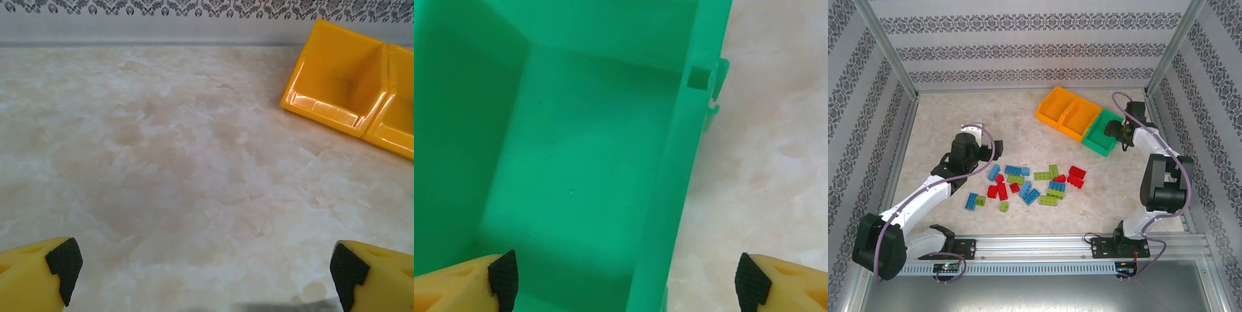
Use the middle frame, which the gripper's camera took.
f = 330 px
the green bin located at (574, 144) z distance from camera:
18.7 centimeters.
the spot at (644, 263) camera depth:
10.0 centimeters.
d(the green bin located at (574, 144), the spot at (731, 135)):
8.7 centimeters.
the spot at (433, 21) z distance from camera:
12.6 centimeters.
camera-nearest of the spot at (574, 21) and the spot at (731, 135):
The spot at (574, 21).
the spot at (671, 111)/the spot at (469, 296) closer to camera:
The spot at (469, 296).
